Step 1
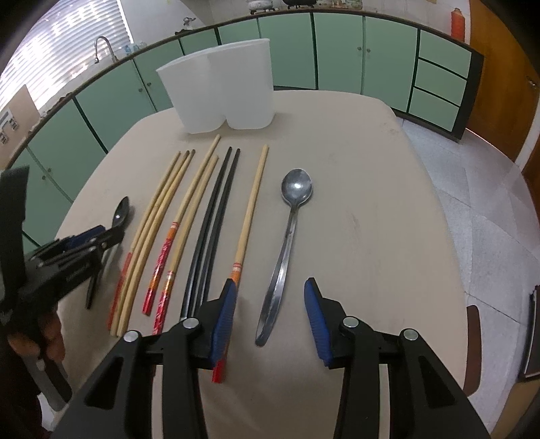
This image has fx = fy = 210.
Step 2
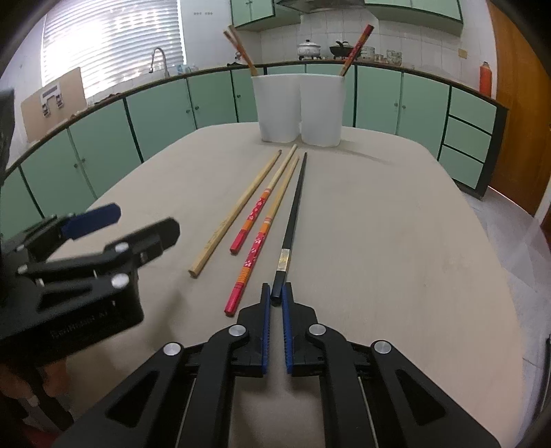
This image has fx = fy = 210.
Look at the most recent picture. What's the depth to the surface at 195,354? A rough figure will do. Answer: From where the picture was taken, the surface at 195,354 is about 7 cm away.
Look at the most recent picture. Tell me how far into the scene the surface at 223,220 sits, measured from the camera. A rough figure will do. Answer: From the lens, the surface at 223,220 is about 18 cm away.
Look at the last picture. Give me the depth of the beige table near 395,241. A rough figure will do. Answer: The camera depth at the beige table near 395,241 is 15 cm.
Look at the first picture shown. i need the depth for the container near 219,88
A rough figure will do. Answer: In camera coordinates, the container near 219,88 has a depth of 21 cm.
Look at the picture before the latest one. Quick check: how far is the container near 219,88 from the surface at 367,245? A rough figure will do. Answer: As the crow flies, the container near 219,88 to the surface at 367,245 is 24 cm.
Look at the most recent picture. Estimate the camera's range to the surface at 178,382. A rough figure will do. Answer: Along the camera's viewing axis, the surface at 178,382 is 5 cm out.
